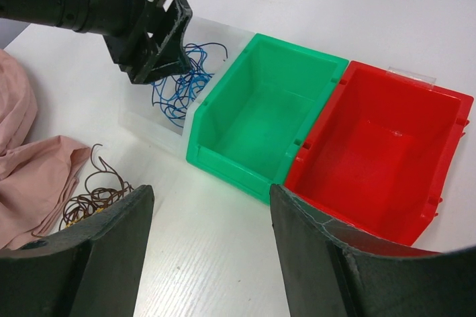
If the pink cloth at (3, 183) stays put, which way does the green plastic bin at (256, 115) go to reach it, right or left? Left
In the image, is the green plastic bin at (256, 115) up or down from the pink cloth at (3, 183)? Up
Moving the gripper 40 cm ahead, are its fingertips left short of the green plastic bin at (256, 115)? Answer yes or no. No
